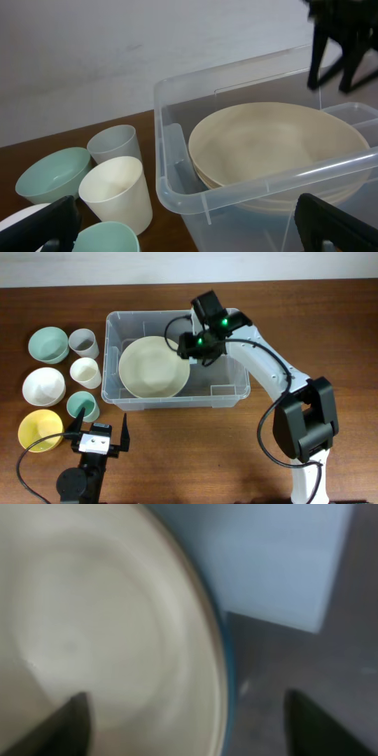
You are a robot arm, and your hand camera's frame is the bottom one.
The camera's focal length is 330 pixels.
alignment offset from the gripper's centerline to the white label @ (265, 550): right: 45 mm and up: 17 mm
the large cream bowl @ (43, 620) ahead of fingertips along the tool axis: 118 mm
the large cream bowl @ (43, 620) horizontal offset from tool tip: left: 93 mm
